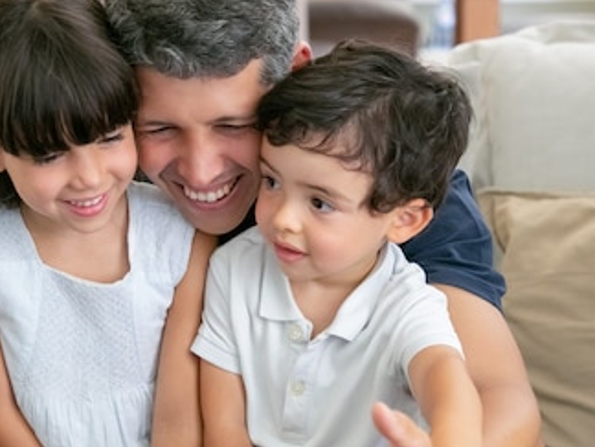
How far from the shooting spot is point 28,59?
122 cm

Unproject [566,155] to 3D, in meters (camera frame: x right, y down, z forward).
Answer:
(0.37, -0.09, 1.88)

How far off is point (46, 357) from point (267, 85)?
36 cm

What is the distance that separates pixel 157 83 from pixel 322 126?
0.54ft

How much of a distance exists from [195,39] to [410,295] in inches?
12.7

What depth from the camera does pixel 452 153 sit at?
1.35 meters

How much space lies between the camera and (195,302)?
55.4 inches

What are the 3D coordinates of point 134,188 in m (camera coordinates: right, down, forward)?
(-0.17, -0.04, 1.44)

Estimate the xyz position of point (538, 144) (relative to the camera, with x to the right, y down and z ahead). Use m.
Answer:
(0.33, -0.11, 1.89)

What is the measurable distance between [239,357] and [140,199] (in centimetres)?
20

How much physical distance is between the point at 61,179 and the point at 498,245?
0.75m

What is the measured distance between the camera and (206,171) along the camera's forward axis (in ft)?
4.30

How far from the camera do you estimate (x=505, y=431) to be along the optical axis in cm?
134

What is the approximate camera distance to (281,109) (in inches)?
50.4

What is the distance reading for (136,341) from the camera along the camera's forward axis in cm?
140

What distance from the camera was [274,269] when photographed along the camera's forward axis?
1383mm

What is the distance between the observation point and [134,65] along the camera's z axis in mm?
1294

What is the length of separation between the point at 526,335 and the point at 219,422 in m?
0.55
